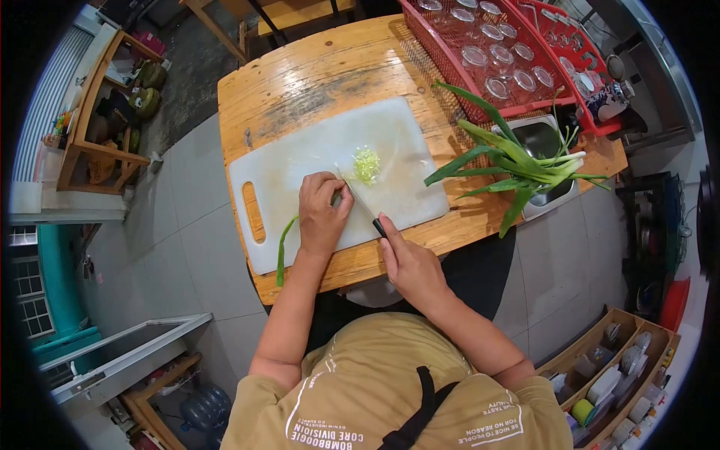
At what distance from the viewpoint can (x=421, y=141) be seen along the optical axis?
0.398 metres

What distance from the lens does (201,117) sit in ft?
3.673

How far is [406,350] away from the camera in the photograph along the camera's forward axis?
30.8 cm

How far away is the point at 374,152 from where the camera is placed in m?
0.403

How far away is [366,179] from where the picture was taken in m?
0.403

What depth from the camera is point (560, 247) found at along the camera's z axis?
0.967 metres

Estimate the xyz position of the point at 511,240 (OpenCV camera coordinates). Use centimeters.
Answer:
(35.4, 4.0, 47.5)

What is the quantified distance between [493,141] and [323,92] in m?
0.347

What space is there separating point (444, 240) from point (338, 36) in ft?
1.766

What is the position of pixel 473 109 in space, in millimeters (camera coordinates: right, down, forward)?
(221, -234, 392)

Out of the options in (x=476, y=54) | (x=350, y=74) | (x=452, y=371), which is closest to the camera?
(x=452, y=371)

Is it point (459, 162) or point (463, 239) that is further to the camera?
point (463, 239)

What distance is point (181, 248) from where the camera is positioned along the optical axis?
1.080 m

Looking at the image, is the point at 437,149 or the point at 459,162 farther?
the point at 437,149

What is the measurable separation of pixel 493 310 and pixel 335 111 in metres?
0.567

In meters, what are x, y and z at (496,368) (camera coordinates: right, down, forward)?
(0.221, 0.243, 0.284)

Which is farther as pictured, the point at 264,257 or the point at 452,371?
the point at 264,257

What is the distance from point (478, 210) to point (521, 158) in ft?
0.500

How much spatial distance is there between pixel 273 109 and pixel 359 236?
0.334 metres

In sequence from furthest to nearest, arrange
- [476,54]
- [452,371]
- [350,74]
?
[350,74], [476,54], [452,371]

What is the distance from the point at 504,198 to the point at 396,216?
8.96 inches

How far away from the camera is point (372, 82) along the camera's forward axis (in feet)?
1.375

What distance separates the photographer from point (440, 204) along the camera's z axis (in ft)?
1.305
